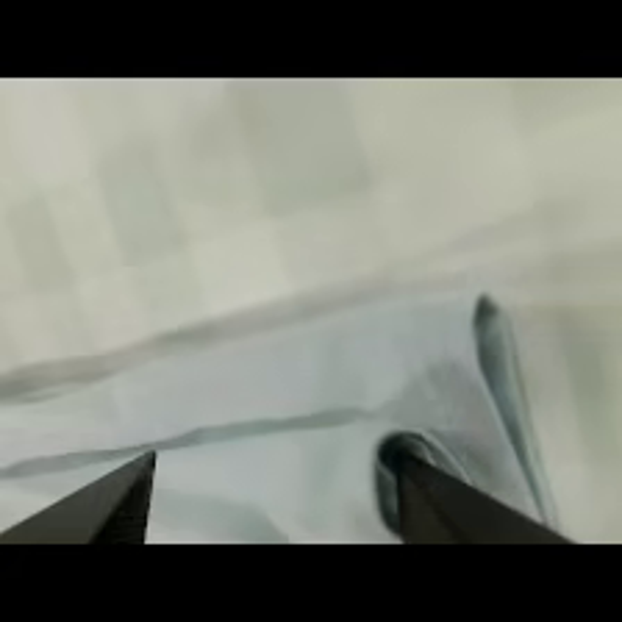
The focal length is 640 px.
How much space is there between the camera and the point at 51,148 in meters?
0.261

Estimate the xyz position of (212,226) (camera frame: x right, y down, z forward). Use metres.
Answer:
(-0.020, -0.041, 0.221)

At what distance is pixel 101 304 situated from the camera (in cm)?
27.9

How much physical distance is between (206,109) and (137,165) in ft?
0.138

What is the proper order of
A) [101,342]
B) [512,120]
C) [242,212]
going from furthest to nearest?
[101,342], [242,212], [512,120]

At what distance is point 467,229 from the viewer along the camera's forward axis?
165mm

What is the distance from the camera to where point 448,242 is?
170mm

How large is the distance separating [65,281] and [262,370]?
11.4 centimetres

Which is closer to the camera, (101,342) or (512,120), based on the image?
(512,120)

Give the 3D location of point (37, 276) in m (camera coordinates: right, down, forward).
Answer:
(-0.111, -0.033, 0.304)

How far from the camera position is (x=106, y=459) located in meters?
0.327

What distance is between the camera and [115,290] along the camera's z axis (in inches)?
10.61

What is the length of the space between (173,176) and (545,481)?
15.4 centimetres

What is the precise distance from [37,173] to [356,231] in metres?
0.159

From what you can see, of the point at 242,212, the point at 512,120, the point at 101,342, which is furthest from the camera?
the point at 101,342

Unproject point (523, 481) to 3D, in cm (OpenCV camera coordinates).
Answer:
(7.1, 3.8, 17.9)

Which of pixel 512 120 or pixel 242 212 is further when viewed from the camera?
pixel 242 212

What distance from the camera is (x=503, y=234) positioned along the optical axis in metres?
0.160

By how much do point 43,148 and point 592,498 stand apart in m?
0.237

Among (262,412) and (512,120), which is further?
(262,412)

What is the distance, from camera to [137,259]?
0.253 metres

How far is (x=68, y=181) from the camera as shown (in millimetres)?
262
